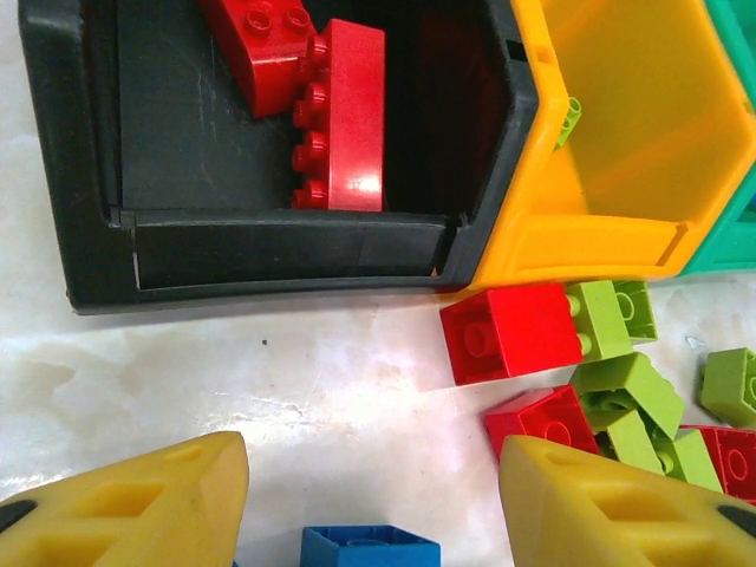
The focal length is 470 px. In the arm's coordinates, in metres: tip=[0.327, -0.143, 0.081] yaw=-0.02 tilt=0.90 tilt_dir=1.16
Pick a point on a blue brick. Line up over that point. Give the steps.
Blue brick: pixel (369, 549)
Where the gripper would land: (282, 457)
Offset right in the image ~ 0.016 m
Offset up in the image ~ -0.024 m
Image right, in the arm's axes = (cos(yaw), sin(yaw)) = (cos(-0.02), sin(-0.02)) = (1.000, -0.020)
Image up, in the arm's axes = (-sin(yaw), cos(yaw)) = (0.020, 1.000)
Move = offset right * image right + offset up * image up = 0.016 * (1.000, -0.020) + (-0.024) * (0.020, 1.000) = (0.016, -0.024) m
Target = tip + move = (0.327, -0.143) + (0.016, -0.024) = (0.343, -0.167) m
Length of the move = sqrt(0.016**2 + (-0.024)**2) = 0.029 m
Already lined up (within 0.02 m)? 0.029 >= 0.02, so no
